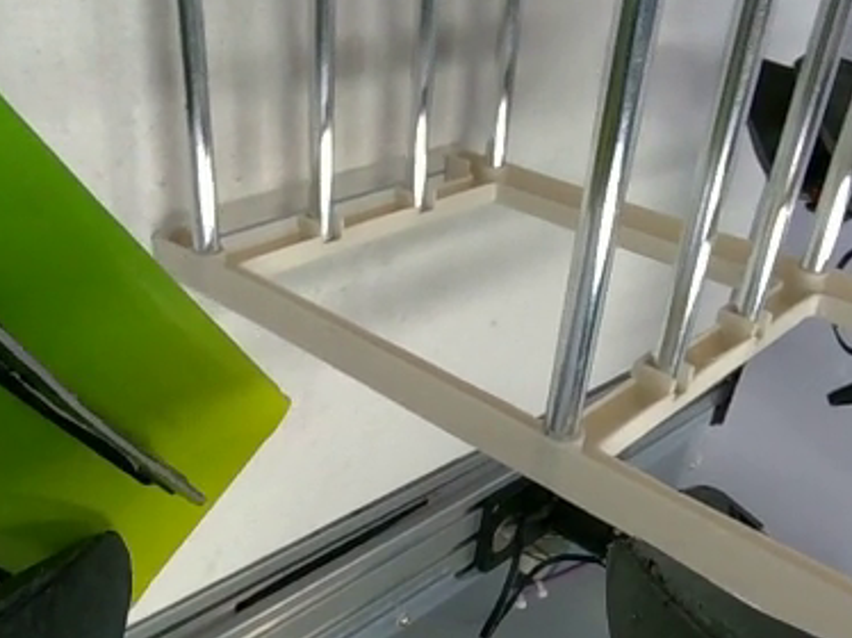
Which way do you shift the gripper sideways to widen the gap between it and the shelf bar located at (611, 146)? Left
Quick check: if the gripper pushes 6.1 cm straight ahead, do the fingertips stop short of the shelf bar located at (611, 146)? Yes
